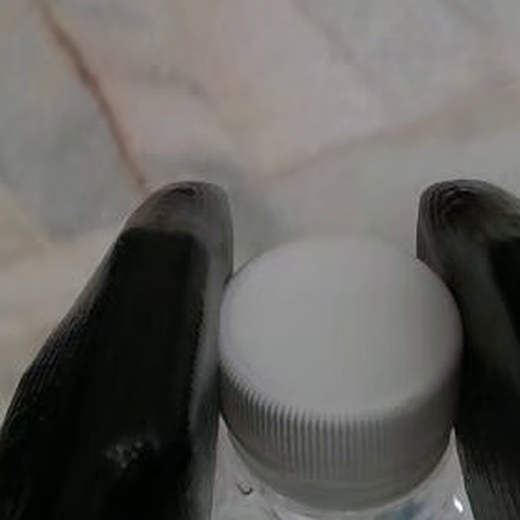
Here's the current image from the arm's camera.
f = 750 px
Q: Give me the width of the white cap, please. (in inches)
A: Looks like 1.0 inches.
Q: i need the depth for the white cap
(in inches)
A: Roughly 3.0 inches from the viewpoint.
